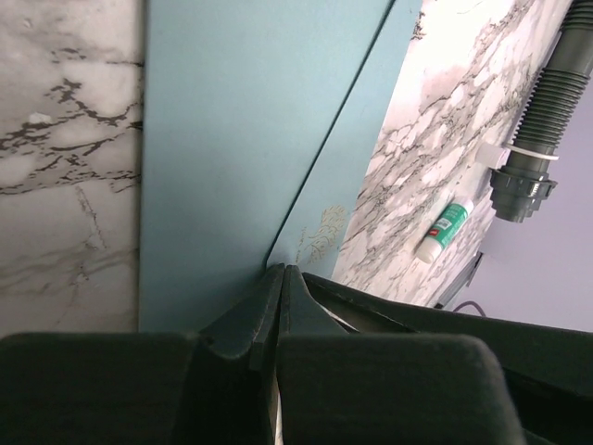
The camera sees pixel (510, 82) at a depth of 317 mm.
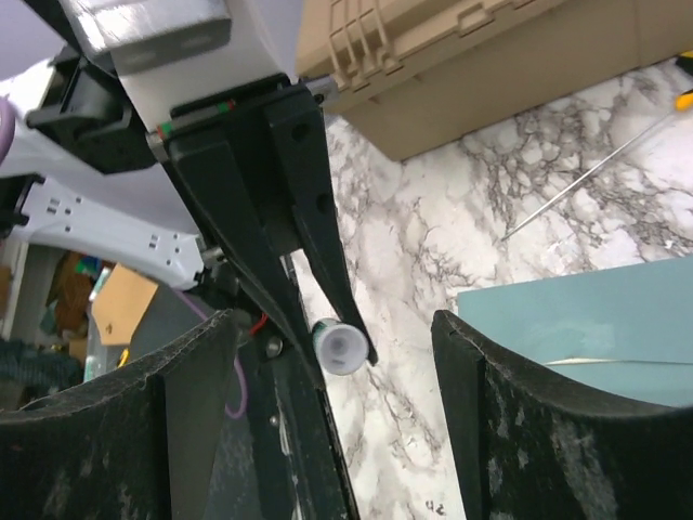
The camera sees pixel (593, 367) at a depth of 383 mm.
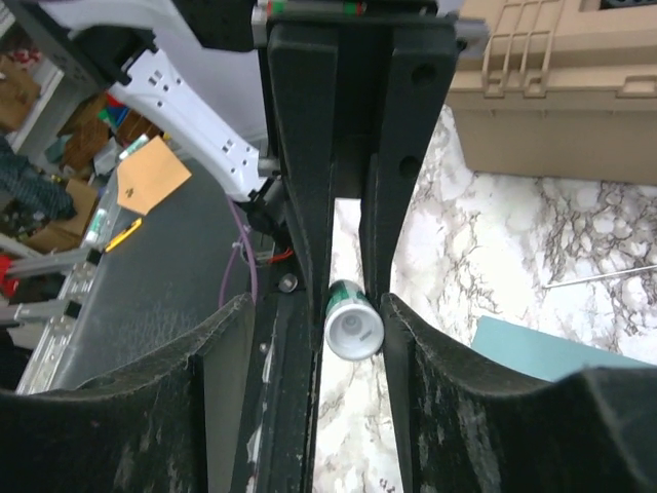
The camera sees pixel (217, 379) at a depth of 96 mm.
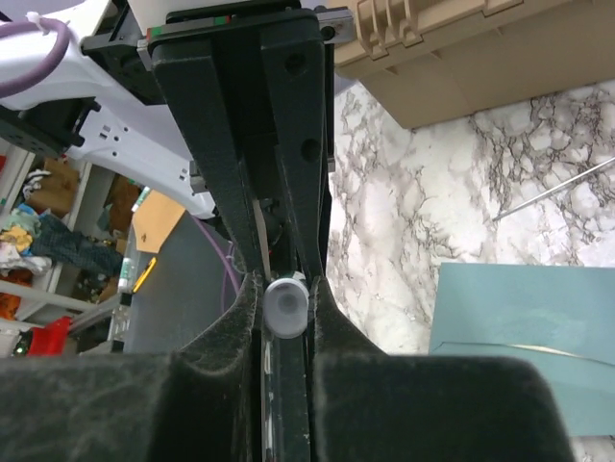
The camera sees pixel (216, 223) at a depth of 563 mm.
